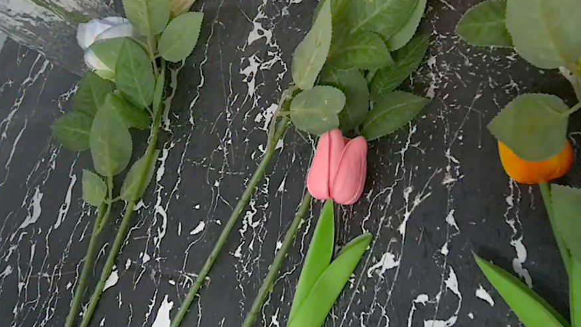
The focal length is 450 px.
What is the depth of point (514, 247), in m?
0.25
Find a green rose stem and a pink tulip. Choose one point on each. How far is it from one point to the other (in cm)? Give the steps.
Green rose stem: pixel (305, 201), depth: about 31.2 cm
Pink tulip: pixel (337, 173), depth: about 28.2 cm
Offset across the image: about 3.0 cm
Depth offset = 31.2 - 28.2 = 3.0 cm
Total distance = sqrt(offset across the image^2 + depth offset^2) = sqrt(3.0^2 + 3.0^2) = 4.2 cm
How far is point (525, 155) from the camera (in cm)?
22.7
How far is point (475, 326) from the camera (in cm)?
24.5
